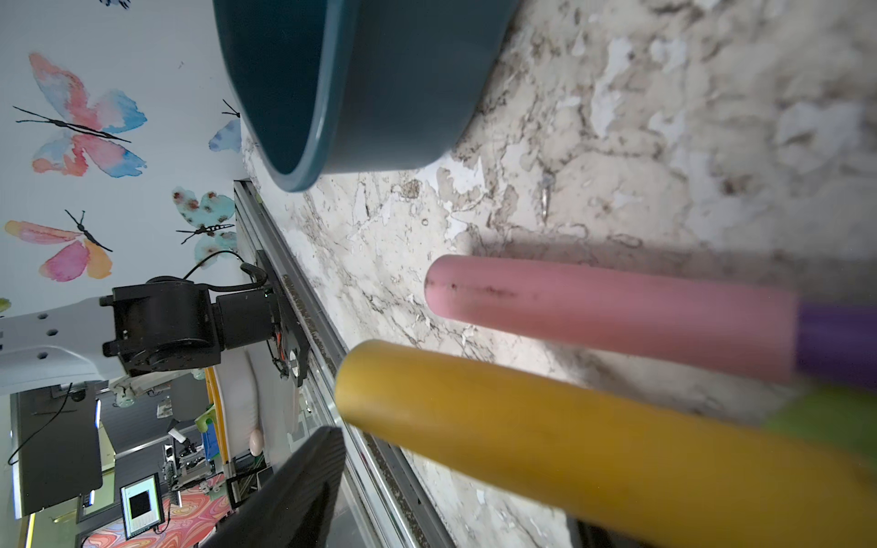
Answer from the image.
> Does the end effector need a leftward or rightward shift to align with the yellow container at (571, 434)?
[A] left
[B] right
B
